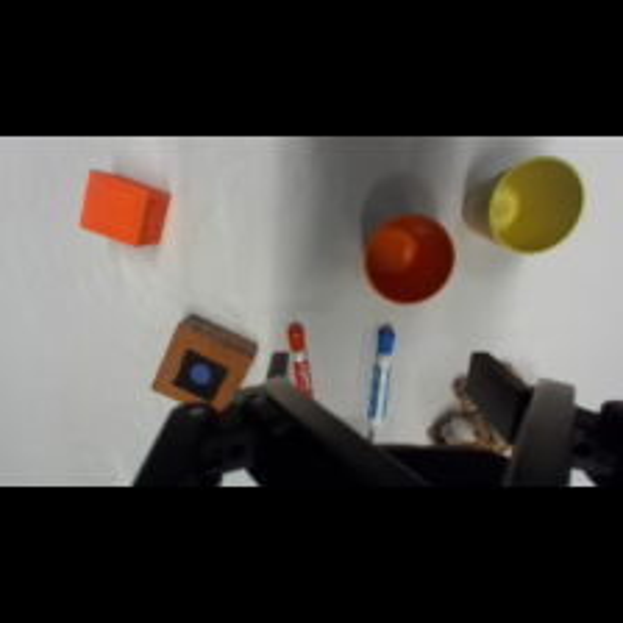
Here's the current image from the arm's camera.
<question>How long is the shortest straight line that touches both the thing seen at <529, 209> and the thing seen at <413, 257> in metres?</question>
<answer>approx. 0.030 metres</answer>
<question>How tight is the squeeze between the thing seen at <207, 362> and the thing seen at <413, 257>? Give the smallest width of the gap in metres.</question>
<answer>approx. 0.144 metres</answer>
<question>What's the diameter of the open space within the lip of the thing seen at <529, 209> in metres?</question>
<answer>approx. 0.078 metres</answer>
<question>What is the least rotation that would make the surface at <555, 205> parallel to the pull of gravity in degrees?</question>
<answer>approx. 9 deg</answer>
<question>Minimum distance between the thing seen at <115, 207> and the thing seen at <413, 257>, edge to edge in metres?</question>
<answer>approx. 0.211 metres</answer>
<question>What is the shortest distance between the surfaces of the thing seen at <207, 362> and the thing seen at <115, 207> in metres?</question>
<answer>approx. 0.083 metres</answer>
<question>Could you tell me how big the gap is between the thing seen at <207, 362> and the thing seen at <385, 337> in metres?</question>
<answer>approx. 0.136 metres</answer>
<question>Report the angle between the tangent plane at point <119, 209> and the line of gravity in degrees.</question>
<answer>approx. 90 deg</answer>
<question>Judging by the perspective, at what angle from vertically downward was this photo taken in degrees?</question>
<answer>approx. 14 deg</answer>
